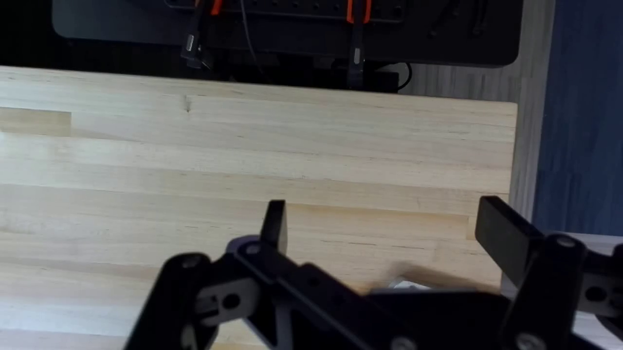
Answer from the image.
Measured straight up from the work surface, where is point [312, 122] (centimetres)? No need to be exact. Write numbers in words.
zero centimetres
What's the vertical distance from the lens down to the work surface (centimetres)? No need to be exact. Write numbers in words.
forty-seven centimetres
